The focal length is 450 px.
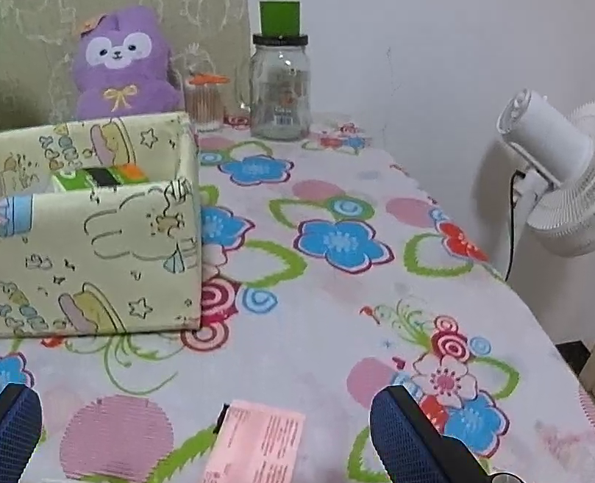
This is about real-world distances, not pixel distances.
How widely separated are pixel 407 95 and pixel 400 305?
21.20 inches

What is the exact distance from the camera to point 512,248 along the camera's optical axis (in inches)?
28.83

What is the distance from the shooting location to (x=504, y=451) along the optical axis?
0.20 m

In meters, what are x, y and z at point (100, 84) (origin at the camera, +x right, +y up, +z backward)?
(-0.247, 0.210, -0.523)

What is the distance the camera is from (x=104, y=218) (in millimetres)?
211

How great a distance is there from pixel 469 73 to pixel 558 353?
0.61 meters

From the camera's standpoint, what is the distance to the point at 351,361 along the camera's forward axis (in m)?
0.26

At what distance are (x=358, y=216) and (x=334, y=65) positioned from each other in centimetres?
37.9

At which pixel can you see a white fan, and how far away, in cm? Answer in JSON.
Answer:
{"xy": [577, 174], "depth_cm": 62.8}

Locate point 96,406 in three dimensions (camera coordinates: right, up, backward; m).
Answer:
(-0.103, -0.087, -0.209)

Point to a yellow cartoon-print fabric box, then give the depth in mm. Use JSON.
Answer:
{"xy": [45, 256], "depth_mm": 213}

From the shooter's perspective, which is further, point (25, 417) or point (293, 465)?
point (293, 465)

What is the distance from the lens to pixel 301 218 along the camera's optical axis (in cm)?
40.3

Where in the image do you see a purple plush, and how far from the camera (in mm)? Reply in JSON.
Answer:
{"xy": [124, 61], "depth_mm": 529}

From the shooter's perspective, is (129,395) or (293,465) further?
(129,395)

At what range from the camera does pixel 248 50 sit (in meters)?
0.66

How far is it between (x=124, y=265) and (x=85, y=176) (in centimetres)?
7.1

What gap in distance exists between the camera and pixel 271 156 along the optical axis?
1.784 ft

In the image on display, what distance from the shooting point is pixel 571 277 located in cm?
106.7

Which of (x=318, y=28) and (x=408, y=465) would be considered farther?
(x=318, y=28)
